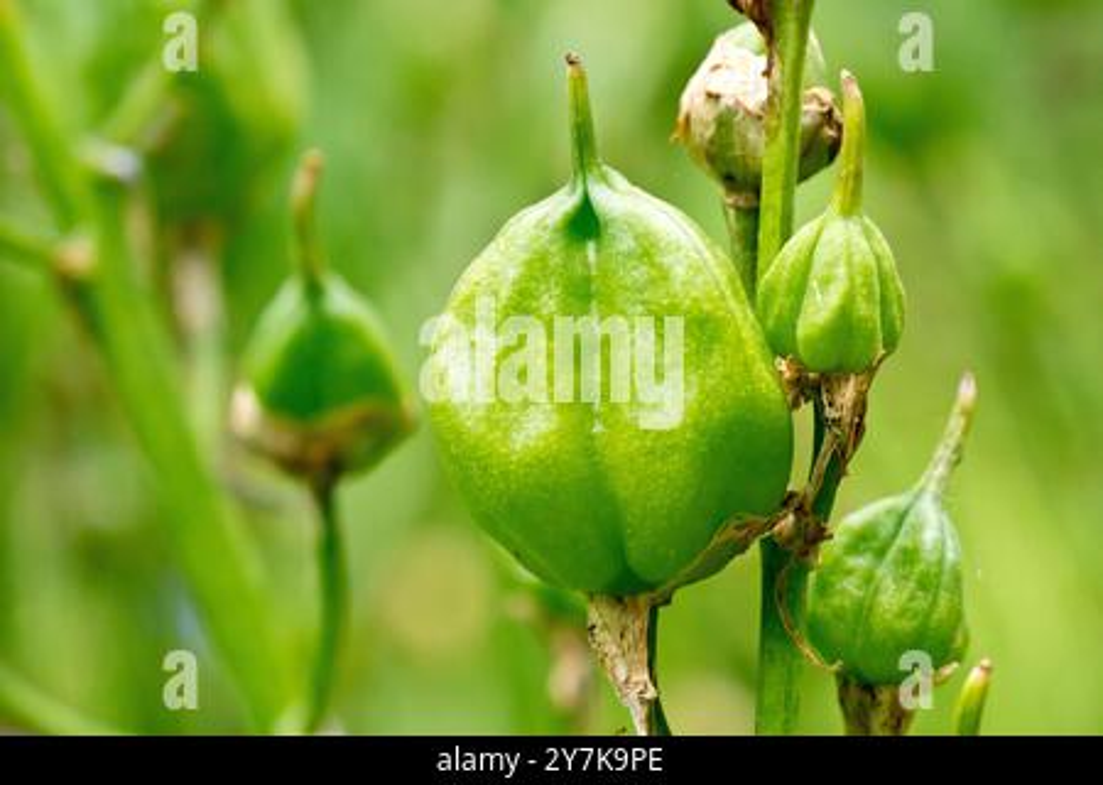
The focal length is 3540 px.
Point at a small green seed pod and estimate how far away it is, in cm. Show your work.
Pixel: (604, 420)
Edges: (569, 57), (638, 592)
Span in the image = √((638 - 569)² + (592 - 57)²) = 539 px
Real span ≈ 1.5 cm
Distance = focal length × real span / span in the image = 3540 × 1.5 / 539 = 9.9 cm
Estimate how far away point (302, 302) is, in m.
0.126
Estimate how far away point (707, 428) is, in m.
0.097
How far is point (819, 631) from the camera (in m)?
0.101
